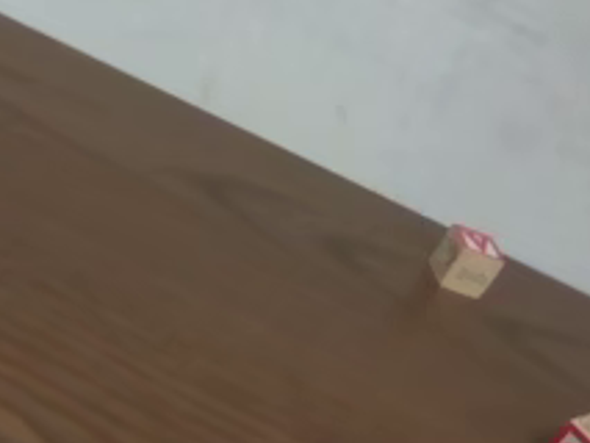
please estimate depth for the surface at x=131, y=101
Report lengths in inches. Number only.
22.2
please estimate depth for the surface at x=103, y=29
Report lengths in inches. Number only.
22.8
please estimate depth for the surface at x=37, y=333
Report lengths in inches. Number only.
13.9
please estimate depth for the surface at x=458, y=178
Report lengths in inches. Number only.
23.9
